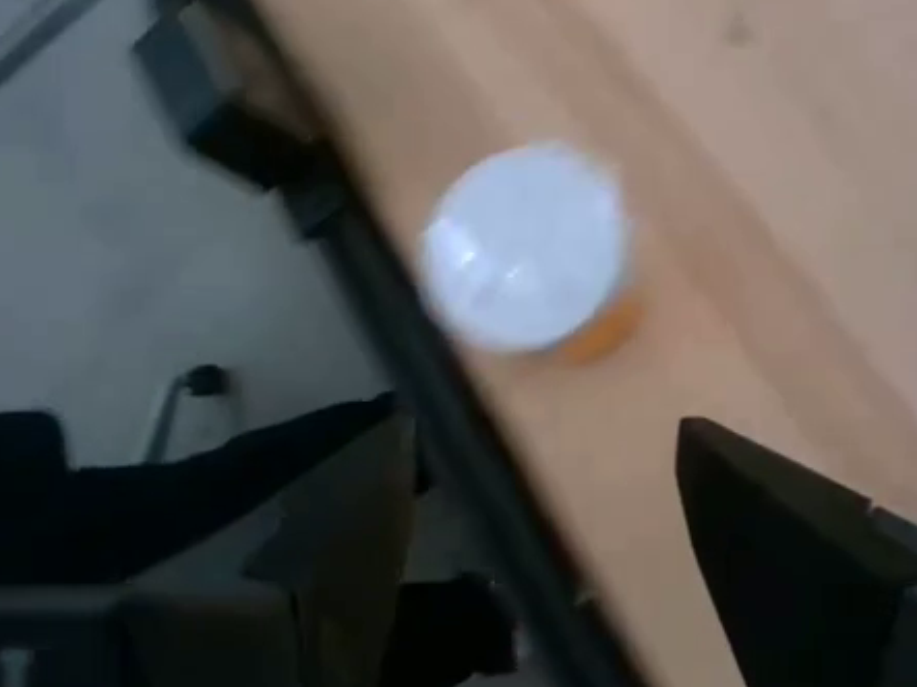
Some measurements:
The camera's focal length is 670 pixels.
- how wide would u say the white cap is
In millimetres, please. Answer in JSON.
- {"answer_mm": 46}
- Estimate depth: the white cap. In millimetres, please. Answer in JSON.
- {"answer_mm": 141}
